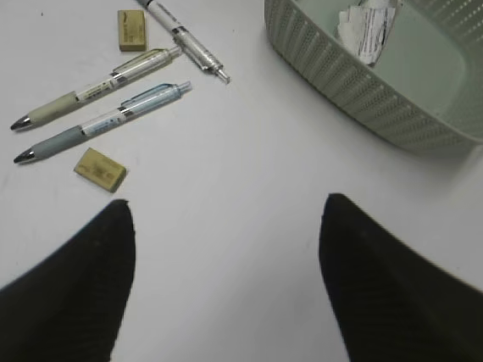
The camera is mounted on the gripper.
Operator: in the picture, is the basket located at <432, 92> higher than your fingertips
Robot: Yes.
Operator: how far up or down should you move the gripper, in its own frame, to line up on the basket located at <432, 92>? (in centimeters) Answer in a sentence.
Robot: Move the gripper 4.0 cm down.
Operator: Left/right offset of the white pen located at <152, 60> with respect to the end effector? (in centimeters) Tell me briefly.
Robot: From here, 5.9 cm left.
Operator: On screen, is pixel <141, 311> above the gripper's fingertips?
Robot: No.
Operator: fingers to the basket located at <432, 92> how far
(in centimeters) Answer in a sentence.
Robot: The basket located at <432, 92> is 31.4 cm away.
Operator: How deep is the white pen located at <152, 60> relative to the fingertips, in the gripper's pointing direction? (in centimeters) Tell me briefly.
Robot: Roughly 24.2 cm ahead of the tips.
